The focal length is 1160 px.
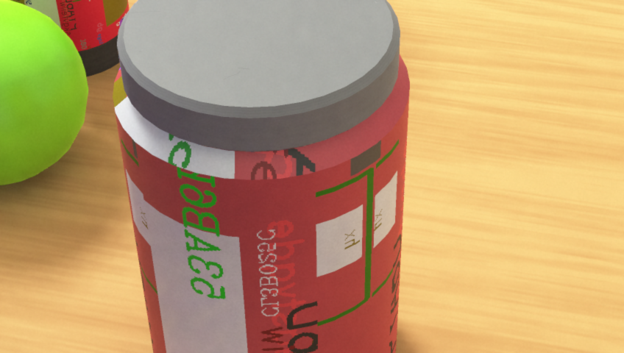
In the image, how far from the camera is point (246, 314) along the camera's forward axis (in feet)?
1.12

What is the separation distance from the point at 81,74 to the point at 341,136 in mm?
192

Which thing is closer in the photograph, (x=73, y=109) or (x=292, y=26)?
(x=292, y=26)

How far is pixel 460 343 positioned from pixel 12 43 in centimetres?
20.5

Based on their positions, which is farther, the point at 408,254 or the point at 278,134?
the point at 408,254

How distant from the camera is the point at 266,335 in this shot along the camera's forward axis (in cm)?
34.6

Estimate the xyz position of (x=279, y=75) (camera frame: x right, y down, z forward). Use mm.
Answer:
(-8, -27, 306)

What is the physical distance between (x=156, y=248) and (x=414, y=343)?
11.9 cm

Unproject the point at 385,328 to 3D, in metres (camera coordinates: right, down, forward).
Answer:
(0.024, 0.049, 0.376)

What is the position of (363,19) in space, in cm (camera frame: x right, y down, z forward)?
(1.4, -4.4, 32.6)

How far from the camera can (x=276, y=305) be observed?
33.8cm

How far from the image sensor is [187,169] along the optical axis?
30.9 centimetres

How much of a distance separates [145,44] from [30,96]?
14.2 cm

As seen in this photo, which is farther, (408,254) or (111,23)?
(111,23)

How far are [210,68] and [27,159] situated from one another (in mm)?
173

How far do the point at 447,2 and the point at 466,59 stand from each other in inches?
1.98

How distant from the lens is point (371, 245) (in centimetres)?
34.1

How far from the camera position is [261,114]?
0.972ft

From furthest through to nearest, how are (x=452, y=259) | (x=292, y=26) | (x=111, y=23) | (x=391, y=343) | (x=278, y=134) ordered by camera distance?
(x=111, y=23)
(x=452, y=259)
(x=391, y=343)
(x=292, y=26)
(x=278, y=134)

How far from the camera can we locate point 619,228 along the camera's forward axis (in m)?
0.46

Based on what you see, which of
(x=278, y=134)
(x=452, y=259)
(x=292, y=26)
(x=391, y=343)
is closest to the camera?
(x=278, y=134)

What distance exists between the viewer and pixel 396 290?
1.238 ft

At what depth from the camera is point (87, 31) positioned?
529mm
